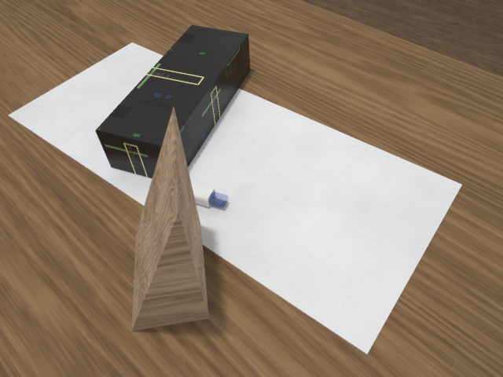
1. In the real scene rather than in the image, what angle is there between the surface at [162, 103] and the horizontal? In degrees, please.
0
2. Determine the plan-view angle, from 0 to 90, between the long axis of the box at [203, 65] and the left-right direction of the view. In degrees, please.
70
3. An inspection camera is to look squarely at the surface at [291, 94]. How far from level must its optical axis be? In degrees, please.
90
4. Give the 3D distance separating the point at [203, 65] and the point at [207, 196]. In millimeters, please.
166
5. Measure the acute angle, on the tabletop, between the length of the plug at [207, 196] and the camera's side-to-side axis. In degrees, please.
22
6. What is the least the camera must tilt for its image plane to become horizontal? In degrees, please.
41
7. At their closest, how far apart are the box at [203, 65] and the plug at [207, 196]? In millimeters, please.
15
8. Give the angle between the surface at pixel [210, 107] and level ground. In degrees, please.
90
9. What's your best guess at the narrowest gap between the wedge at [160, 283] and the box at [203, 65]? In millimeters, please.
54
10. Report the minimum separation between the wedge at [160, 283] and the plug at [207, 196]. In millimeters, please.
20
